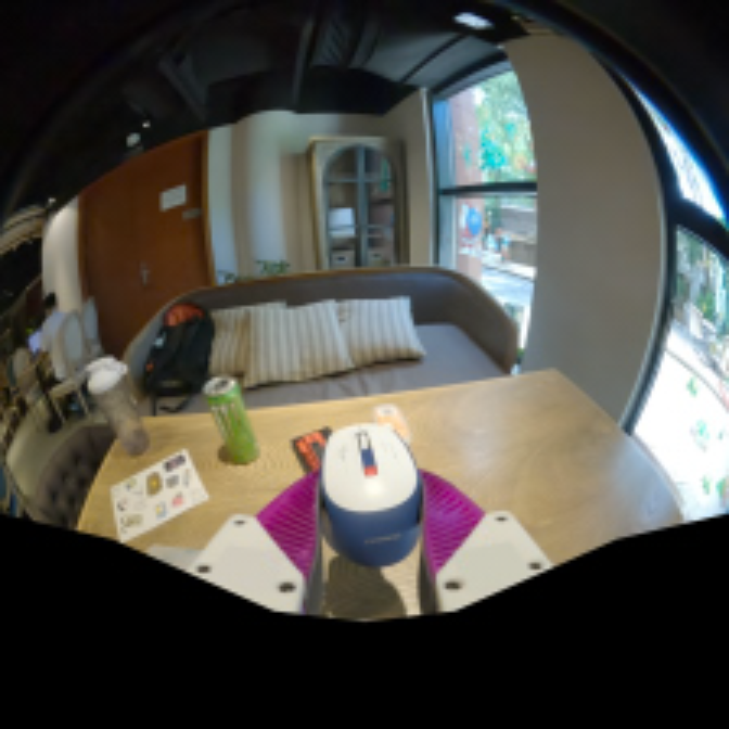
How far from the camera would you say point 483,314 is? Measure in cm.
125.3 centimetres
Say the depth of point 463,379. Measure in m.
1.053 metres
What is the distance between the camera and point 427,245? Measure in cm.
224.1 centimetres
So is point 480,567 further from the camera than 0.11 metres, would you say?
no
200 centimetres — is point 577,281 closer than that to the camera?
yes
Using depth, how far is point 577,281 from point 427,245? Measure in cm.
151.7 centimetres
